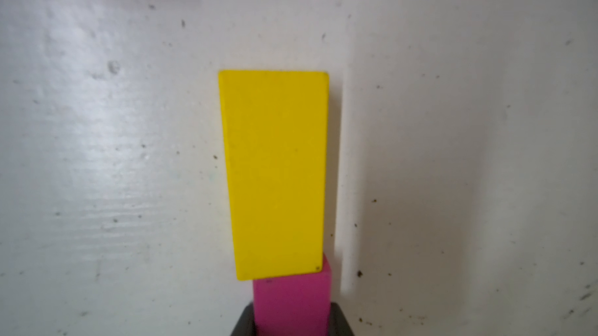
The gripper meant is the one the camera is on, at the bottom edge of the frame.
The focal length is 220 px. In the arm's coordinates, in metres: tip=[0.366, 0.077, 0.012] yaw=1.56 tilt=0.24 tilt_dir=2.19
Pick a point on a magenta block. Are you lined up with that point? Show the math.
Magenta block: at (292, 300)
Going straight down, the gripper lands at: (288, 319)
Offset right in the image ~ 0.000 m
Offset up in the image ~ 0.018 m
Image right, in the arm's axes = (cos(yaw), sin(yaw)) = (cos(1.56), sin(1.56)) = (0.011, 1.000)
Image up, in the arm's axes = (-sin(yaw), cos(yaw)) = (-1.000, 0.011)
Move = offset right * image right + offset up * image up = 0.000 * (0.011, 1.000) + 0.018 * (-1.000, 0.011) = (-0.018, 0.000) m
Goal = tip + move = (0.366, 0.077) + (-0.018, 0.000) = (0.348, 0.077) m
Length of the move = sqrt((-0.018)**2 + 0.000**2) = 0.018 m
Lined up (within 0.02 m)? 0.018 < 0.02, so yes
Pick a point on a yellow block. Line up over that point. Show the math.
Yellow block: at (274, 104)
Going straight down, the gripper lands at: (288, 319)
Offset right in the image ~ -0.006 m
Offset up in the image ~ 0.081 m
Image right, in the arm's axes = (cos(yaw), sin(yaw)) = (cos(1.56), sin(1.56)) = (0.011, 1.000)
Image up, in the arm's axes = (-sin(yaw), cos(yaw)) = (-1.000, 0.011)
Move = offset right * image right + offset up * image up = -0.006 * (0.011, 1.000) + 0.081 * (-1.000, 0.011) = (-0.081, -0.005) m
Goal = tip + move = (0.366, 0.077) + (-0.081, -0.005) = (0.285, 0.072) m
Length of the move = sqrt((-0.081)**2 + (-0.005)**2) = 0.081 m
Lined up to begin with (within 0.02 m)? 0.081 >= 0.02, so no
